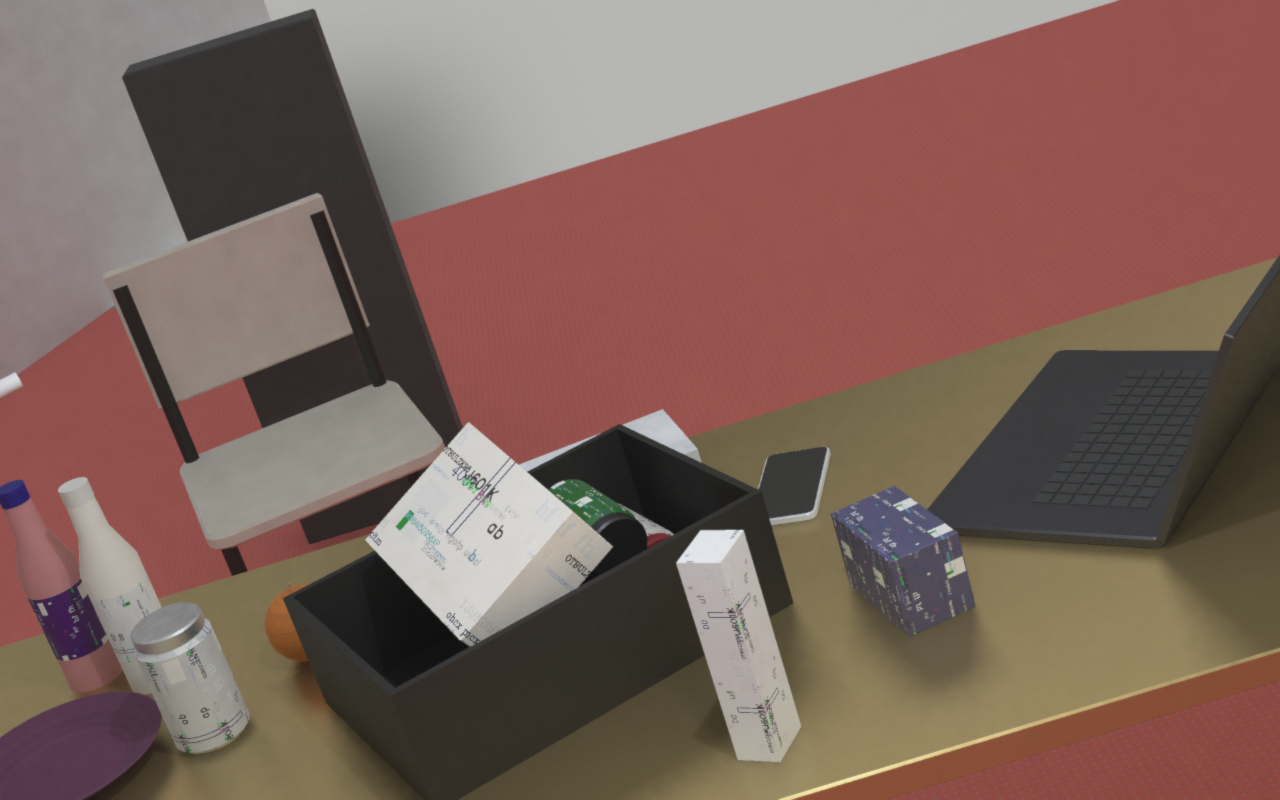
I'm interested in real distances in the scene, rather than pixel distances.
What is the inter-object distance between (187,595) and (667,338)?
267.9cm

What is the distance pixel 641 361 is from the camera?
4632mm

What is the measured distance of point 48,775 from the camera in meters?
1.84

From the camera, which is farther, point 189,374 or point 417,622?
point 189,374

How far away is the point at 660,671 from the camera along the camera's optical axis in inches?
66.64

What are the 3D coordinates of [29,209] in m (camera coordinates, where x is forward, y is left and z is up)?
(6.032, 1.932, 0.603)

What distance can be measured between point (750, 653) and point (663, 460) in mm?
381

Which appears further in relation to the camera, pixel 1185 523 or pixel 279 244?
pixel 279 244

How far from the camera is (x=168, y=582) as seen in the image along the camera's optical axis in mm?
4244

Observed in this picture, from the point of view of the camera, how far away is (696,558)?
1475 millimetres

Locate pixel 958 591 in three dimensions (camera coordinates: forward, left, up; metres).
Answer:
(1.650, -0.276, -0.166)

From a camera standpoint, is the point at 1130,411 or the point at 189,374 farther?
the point at 189,374

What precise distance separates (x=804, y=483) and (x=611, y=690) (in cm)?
37.2

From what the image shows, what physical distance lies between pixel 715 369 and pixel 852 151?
1.42m

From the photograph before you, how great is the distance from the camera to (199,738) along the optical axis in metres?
1.79

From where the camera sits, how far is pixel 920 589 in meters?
1.64

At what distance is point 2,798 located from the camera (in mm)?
1822
